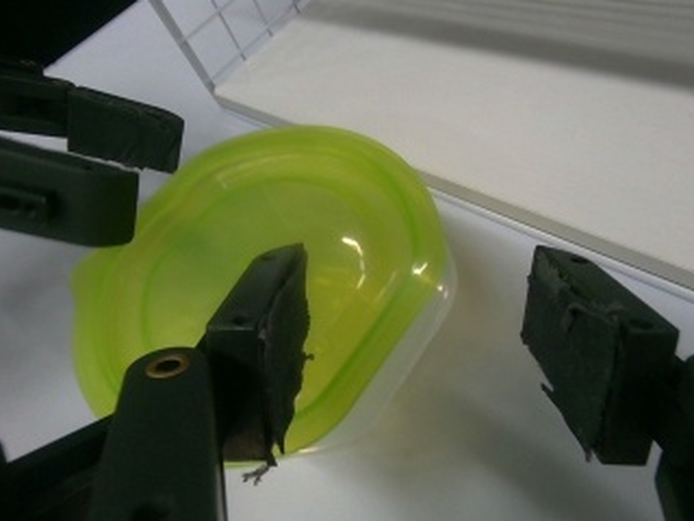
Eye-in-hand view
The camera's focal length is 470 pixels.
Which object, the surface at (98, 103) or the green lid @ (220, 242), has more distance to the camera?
the surface at (98, 103)
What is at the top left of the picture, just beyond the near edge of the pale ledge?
It is a piece of white wire grid.
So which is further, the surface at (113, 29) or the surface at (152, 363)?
The surface at (113, 29), I'd say.
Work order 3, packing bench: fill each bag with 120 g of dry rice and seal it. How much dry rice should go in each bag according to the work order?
120 g
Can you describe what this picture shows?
Black gripper fingers are positioned over a clear plastic container with a yellow-green lid, on a white surface beside a pale raised ledge.
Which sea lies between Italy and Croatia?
The Adriatic Sea lies between Italy and Croatia.
